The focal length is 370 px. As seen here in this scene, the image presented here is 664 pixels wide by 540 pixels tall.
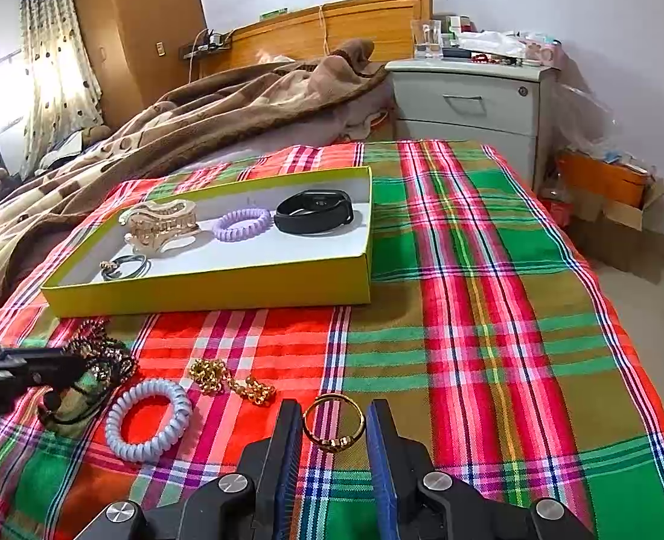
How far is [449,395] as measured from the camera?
16.0 cm

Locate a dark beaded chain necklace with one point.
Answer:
(101, 357)

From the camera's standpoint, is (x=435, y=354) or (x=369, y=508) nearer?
(x=369, y=508)

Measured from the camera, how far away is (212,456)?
14.9 centimetres

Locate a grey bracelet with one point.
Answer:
(127, 267)

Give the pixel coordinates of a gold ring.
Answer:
[334, 424]

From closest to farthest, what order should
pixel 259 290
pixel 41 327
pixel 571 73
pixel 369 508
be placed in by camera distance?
1. pixel 369 508
2. pixel 259 290
3. pixel 41 327
4. pixel 571 73

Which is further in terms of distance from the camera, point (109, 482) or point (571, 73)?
point (571, 73)

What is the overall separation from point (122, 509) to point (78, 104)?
113.96 inches

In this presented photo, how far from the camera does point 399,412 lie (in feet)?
0.515

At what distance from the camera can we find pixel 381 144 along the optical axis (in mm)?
462

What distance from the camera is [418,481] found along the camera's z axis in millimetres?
74

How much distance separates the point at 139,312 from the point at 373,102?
896 mm

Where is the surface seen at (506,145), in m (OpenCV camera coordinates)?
(0.424, -0.317, 0.811)

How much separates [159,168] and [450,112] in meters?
0.691

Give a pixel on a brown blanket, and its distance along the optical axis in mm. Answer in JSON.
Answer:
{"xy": [153, 131], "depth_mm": 1071}

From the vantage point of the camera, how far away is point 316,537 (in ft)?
0.372

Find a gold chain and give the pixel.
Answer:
(234,383)

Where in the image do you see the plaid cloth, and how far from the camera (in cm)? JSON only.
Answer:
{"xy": [485, 336], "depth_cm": 18.5}

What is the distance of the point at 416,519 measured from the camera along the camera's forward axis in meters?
0.064

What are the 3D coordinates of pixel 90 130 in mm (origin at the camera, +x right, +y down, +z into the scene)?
(-1642, -1026, 2049)

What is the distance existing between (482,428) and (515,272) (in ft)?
0.396

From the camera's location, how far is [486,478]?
0.400 feet
